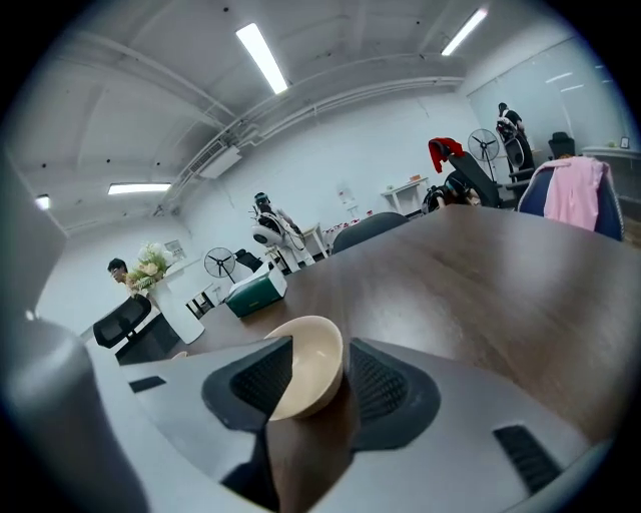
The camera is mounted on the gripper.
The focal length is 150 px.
[INFO] viewer distance to the point at (194,206): 10 feet
[INFO] depth to the point at (323,192): 9 feet
[INFO] estimated depth of the point at (324,173): 9 feet
[INFO] farther target (the point at (428,324), the point at (292,144)): the point at (292,144)
[INFO] range to the point at (417,178): 8 feet
[INFO] depth reading for the point at (278,144): 9 feet
